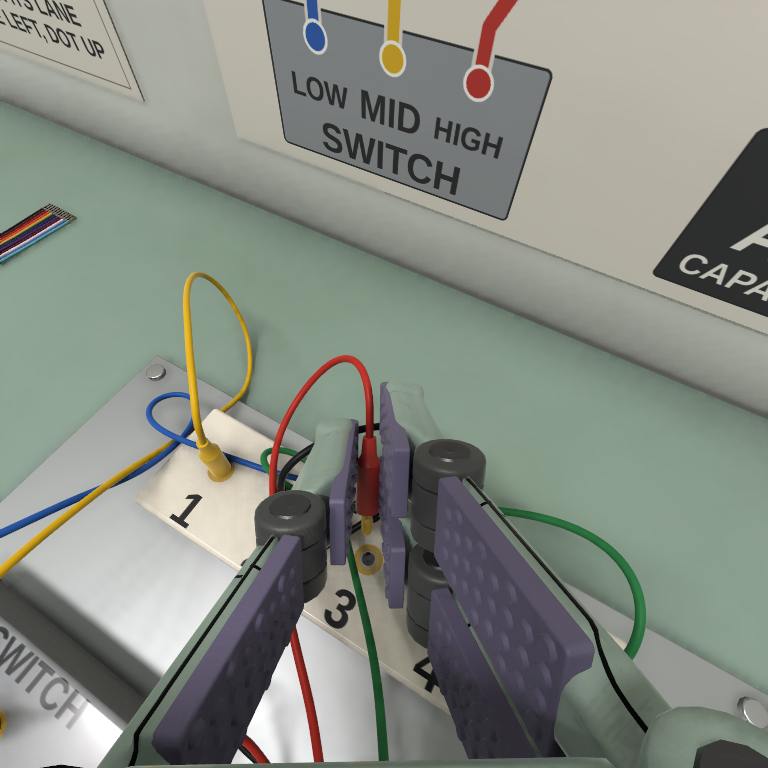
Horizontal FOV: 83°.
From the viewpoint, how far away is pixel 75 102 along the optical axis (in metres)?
0.35

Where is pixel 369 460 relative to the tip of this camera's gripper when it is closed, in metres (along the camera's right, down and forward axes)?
(0.000, 0.000, 0.011)

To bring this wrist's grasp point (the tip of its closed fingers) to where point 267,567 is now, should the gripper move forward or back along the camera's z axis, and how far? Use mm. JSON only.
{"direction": "back", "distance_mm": 53}

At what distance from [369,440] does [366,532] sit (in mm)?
35

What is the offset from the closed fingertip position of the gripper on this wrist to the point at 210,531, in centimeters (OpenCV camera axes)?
(-6.3, 3.2, 3.9)

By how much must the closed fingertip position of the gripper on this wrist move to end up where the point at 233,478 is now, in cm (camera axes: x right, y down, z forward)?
(-5.8, 1.4, 5.1)

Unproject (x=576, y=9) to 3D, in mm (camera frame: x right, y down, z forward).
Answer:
(71, -137, 157)

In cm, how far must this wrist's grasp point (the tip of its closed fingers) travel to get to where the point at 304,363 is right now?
13.6

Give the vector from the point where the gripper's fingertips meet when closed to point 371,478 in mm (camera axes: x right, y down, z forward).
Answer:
(0, 6, 11)

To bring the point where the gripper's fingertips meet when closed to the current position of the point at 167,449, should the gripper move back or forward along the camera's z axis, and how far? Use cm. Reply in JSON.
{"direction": "forward", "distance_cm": 5.4}

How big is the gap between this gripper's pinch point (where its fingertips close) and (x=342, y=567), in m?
0.06

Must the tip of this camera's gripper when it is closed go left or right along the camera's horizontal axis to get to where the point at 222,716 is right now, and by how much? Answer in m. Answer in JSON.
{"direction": "left", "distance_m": 0.017}

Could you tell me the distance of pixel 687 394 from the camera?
0.818ft

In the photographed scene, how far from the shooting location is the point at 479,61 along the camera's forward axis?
185 millimetres

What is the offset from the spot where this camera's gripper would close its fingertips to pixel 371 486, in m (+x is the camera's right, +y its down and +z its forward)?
(0.000, 0.008, 0.012)

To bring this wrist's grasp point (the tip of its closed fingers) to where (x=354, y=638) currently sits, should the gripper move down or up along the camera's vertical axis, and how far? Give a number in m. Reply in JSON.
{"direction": "down", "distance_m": 0.064}

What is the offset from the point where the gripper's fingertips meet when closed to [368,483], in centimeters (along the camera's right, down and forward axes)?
(0.0, 0.7, 1.2)

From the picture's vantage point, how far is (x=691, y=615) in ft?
0.62
